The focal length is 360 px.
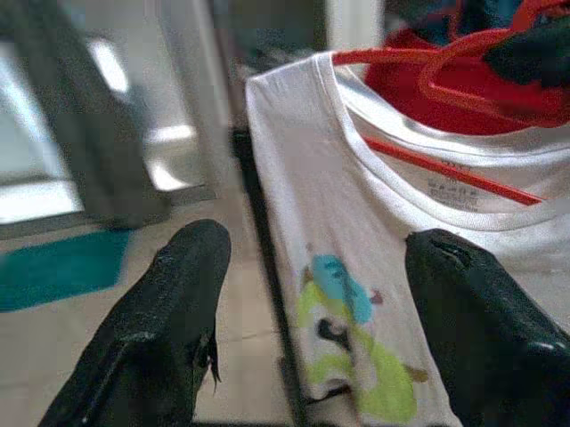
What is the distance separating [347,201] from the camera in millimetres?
330

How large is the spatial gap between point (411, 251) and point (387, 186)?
0.663ft

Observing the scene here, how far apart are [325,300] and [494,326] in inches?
16.01

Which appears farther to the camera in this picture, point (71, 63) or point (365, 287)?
point (71, 63)

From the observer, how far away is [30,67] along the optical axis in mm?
965

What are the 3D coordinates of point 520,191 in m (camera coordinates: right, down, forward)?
(0.163, -0.014, 0.254)

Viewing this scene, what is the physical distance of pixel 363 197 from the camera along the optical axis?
12.33 inches

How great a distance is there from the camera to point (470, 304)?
0.070 metres

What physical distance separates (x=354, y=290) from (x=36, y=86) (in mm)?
1071

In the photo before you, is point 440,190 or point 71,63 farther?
point 71,63

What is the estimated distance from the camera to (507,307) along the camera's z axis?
0.064m

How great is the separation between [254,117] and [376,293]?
8.44 inches

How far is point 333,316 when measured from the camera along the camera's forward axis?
0.469 metres

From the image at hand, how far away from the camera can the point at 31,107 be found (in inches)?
41.36

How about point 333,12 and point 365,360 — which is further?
point 333,12

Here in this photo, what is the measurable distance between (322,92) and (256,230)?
20.3 cm

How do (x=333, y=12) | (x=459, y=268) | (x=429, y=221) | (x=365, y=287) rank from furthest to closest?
1. (x=333, y=12)
2. (x=365, y=287)
3. (x=429, y=221)
4. (x=459, y=268)

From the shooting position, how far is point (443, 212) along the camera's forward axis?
0.268 m

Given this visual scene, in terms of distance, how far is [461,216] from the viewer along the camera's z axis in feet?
0.859

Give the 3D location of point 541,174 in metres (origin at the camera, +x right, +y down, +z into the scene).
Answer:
(0.177, -0.026, 0.252)

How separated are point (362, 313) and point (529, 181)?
0.222 meters

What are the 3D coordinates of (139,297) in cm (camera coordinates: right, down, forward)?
(-2.8, 1.6, 6.6)

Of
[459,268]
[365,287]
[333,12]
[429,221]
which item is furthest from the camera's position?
[333,12]
